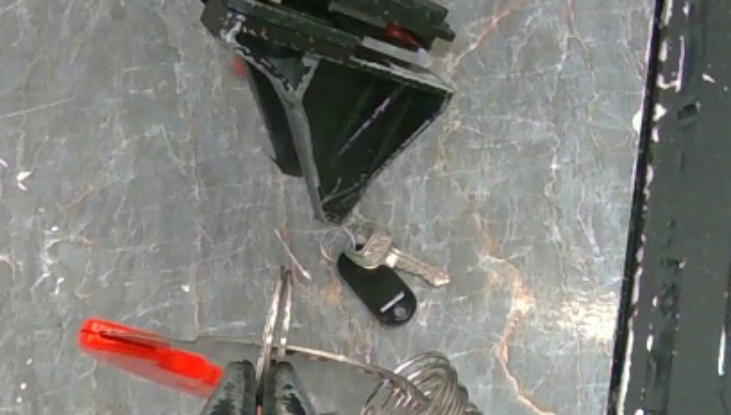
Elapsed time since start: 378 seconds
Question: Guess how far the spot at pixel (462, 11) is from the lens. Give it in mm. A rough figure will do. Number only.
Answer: 437

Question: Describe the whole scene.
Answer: A worn, scratched grey surface holds a black angular object at the top and a key on a ring with a black tag near the middle. Below them are a bright red-orange object and a coil of metal wire, with the dark tips of what looks like a gripper at the bottom edge. A dark strip with chipped edges runs down the right side.

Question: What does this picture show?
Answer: It shows a scuffed grey surface seen from above, with a key and black tag, a black angular object, a red-orange item and some coiled metal wire on it.

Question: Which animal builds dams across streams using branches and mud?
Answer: The beaver.

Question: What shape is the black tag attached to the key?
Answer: It is a flat, elongated shape with rounded ends.

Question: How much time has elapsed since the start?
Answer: 378 seconds have elapsed since the start.

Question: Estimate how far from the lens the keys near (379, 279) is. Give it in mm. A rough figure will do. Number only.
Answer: 384

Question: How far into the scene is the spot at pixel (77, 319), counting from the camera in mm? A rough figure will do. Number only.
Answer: 398

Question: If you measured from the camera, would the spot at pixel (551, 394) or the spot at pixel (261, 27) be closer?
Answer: spot at pixel (261, 27)

